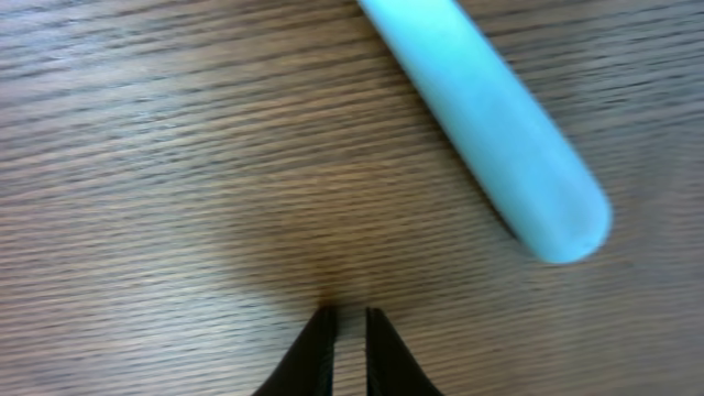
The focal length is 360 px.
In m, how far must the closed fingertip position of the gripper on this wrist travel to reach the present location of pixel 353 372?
0.020

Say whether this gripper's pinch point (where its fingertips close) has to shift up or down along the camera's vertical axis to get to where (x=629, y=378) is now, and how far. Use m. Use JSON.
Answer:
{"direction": "down", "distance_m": 0.027}

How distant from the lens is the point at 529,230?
8.5cm

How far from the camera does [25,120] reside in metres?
0.072

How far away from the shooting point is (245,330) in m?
0.096

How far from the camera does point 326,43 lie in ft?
0.240

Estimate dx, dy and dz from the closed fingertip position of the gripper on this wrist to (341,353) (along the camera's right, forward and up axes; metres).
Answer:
(-0.002, 0.007, -0.011)

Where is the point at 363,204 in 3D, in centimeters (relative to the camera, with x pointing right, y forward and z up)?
(0.3, 8.7, -0.1)

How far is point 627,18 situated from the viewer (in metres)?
0.078

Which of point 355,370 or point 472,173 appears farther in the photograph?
point 355,370

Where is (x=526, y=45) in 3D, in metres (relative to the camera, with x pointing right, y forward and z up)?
(0.038, 0.078, 0.034)

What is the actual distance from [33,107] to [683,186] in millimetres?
156

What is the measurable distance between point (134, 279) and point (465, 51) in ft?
0.301

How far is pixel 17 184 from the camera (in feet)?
0.251

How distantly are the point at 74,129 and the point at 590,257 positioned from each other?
0.431 ft

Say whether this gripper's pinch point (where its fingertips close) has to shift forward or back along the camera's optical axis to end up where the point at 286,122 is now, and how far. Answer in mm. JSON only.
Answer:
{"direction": "back", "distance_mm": 17}

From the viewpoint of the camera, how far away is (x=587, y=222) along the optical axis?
0.083 m

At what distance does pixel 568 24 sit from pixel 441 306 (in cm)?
7.5

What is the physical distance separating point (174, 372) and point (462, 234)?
88mm

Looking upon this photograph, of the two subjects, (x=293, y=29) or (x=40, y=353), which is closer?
(x=293, y=29)

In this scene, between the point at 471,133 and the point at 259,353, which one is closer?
the point at 471,133

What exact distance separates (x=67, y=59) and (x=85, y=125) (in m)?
0.013

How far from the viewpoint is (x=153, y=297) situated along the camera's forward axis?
0.090 m

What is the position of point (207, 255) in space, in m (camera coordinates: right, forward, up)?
(-0.036, 0.087, -0.014)

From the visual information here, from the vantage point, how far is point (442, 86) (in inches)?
2.79
